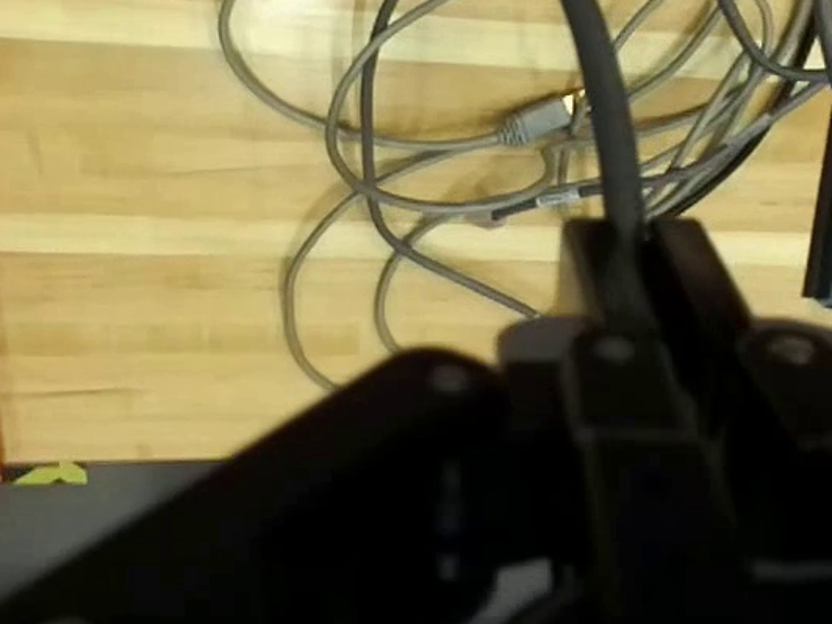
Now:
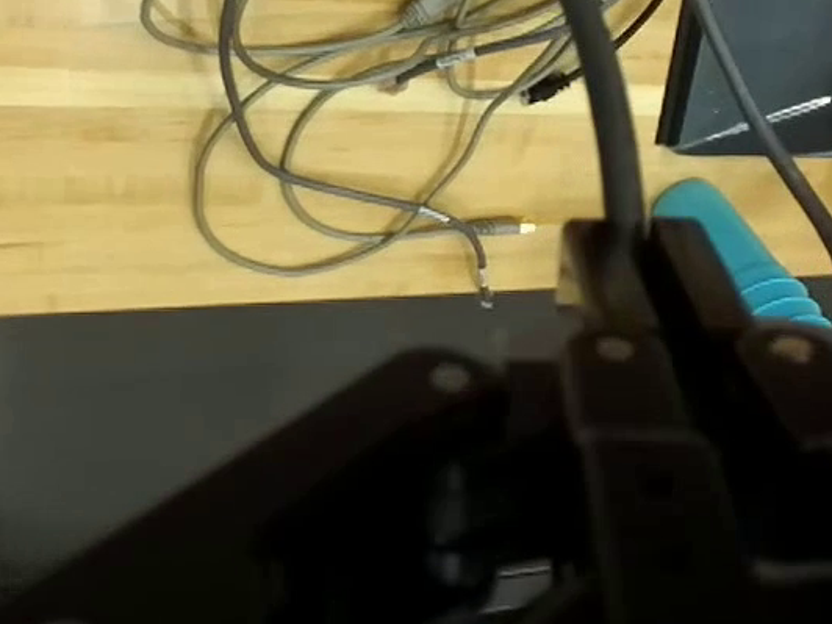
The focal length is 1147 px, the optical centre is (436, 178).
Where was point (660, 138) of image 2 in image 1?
[808, 291]
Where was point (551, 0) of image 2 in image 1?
[670, 144]
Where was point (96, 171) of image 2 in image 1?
[179, 319]
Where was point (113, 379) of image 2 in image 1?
hidden
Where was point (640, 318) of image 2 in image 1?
on the gripper
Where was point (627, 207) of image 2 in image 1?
on the gripper
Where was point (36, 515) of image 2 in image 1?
hidden
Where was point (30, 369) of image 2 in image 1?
hidden
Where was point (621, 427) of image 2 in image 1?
on the gripper
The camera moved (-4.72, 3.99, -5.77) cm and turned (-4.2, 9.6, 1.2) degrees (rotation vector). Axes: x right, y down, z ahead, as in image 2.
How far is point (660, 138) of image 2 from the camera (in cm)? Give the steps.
Match in image 1: (808, 291)
Lens distortion: small
Corrected for the turn = (808, 291) rotated by (4.2, -9.6, -1.2) degrees = (605, 198)
Shift in y = 198 − 138 = 60 px
Pixels from centre = 198 − 178 = 20 px
Depth = (focal length × move down − pixels from centre × move ahead) / shift = (1147 × 3.99 − 20 × (-5.77)) / 60 = (4576.53 − (-115.4)) / 60 = 4691.93 / 60 = 78.2 cm
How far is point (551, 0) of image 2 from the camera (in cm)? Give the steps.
Match in image 1: (670, 144)
Lens distortion: small
Corrected for the turn = (670, 144) rotated by (4.2, -9.6, -1.2) degrees = (474, 58)
Shift in x = 474 − 551 = -77 px
Pixels from centre = 474 − 436 = 38 px
Depth = (focal length × move right − pixels from centre × move ahead) / shift = (1147 × (-4.72) − 38 × (-5.77)) / (-77) = (-5413.84 − (-219.26)) / (-77) = -5194.58 / (-77) = 67.5 cm
